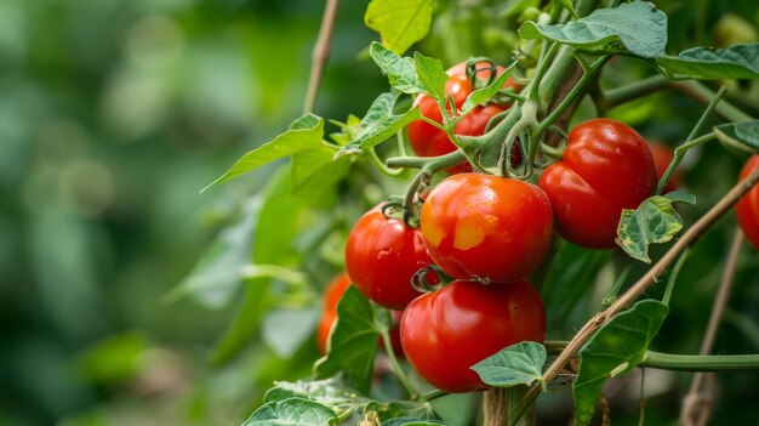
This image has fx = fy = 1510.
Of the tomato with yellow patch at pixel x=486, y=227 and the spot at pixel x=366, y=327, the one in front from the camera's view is the tomato with yellow patch at pixel x=486, y=227.
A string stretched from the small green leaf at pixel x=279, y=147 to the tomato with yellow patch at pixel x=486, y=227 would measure 0.128 meters.
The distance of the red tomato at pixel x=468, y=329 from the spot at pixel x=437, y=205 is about 0.065 meters.
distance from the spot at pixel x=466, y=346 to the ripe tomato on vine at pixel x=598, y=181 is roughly 0.103 meters
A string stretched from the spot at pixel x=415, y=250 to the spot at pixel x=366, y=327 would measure 0.103 meters.
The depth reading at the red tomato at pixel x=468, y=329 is 0.741 meters.
